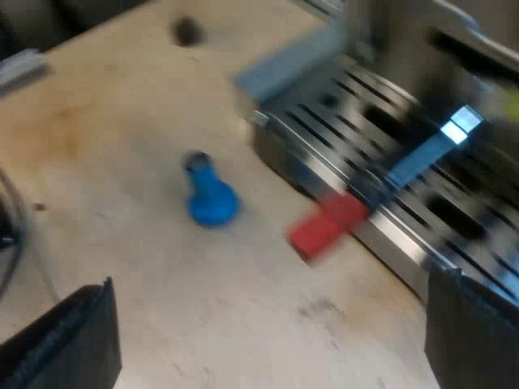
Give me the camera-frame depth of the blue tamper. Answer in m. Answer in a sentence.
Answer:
The distance between the camera and the blue tamper comes out to 0.466 meters.
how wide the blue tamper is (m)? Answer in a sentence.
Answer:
The width of the blue tamper is 0.043 meters.
